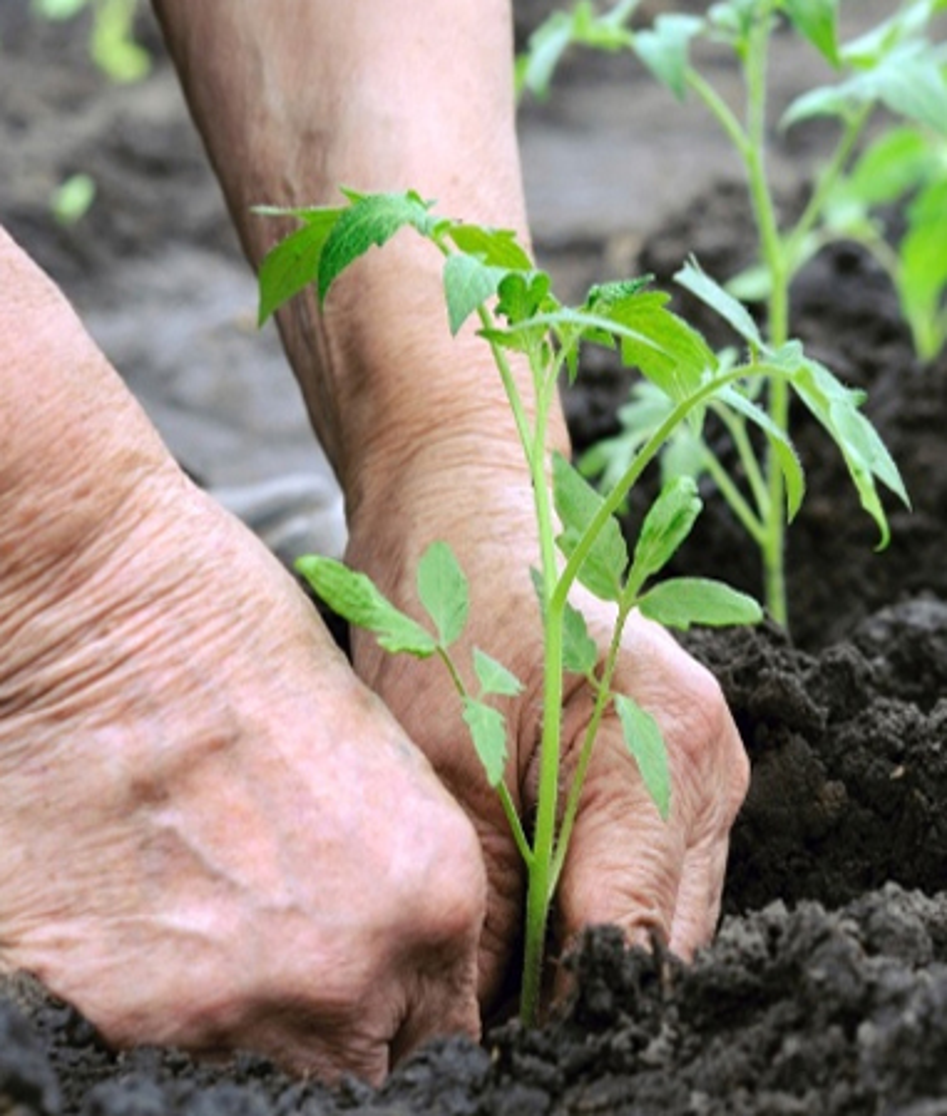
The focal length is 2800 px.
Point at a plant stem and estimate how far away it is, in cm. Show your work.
Pixel: (550, 717)
Edge pixels: (530, 1025), (535, 354)
Size in the image = √((535 − 530)² + (1025 − 354)²) = 671 px
True size ≈ 15.7 cm
Depth = focal length × true size ÷ size in the image = 2800 × 15.7 ÷ 671 = 65.5 cm
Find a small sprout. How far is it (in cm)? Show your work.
Pixel: (567, 498)
Edge pixels: (478, 229), (530, 1012)
Size in the image = √((530 − 478)² + (1012 − 229)²) = 785 px
True size ≈ 17.8 cm
Depth = focal length × true size ÷ size in the image = 2800 × 17.8 ÷ 785 = 63.5 cm
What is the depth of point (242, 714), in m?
0.654
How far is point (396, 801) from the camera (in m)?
0.648
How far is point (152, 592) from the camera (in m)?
0.668
